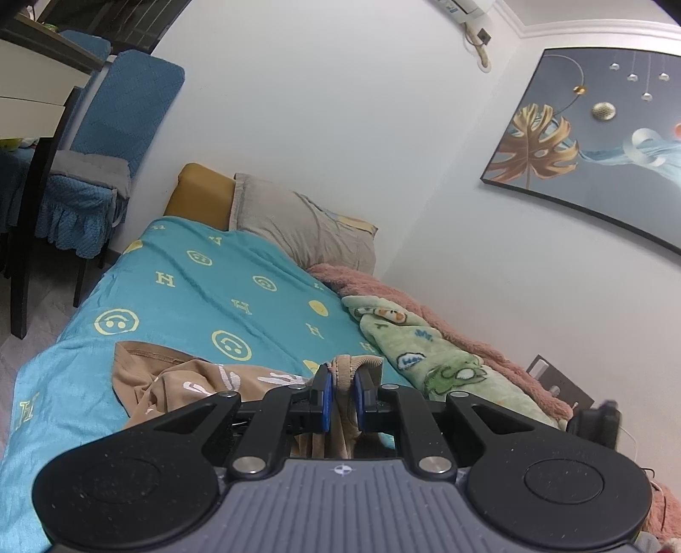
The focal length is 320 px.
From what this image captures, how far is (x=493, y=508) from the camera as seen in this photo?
0.043 m

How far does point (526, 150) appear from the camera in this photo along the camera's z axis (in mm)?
1096

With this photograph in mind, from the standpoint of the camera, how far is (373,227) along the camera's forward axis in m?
1.486

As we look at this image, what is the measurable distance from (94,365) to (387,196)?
1.428 metres

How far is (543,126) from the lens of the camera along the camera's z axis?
1.037 m

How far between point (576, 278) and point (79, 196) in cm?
157.1

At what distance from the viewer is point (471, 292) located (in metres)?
1.185

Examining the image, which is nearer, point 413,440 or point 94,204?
point 413,440

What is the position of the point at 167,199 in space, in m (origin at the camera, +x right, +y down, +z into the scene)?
(-0.738, -0.399, 1.130)

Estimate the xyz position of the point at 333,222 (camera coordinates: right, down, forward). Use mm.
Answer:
(-42, -300, 1295)

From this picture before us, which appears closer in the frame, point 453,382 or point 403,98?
point 453,382

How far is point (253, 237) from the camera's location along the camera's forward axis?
1.029 meters

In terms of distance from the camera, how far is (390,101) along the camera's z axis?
1286 millimetres

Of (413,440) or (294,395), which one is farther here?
(294,395)

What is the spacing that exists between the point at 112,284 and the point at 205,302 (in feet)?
0.627

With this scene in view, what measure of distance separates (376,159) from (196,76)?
90.9 centimetres

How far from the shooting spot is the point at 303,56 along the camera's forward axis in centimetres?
107.1
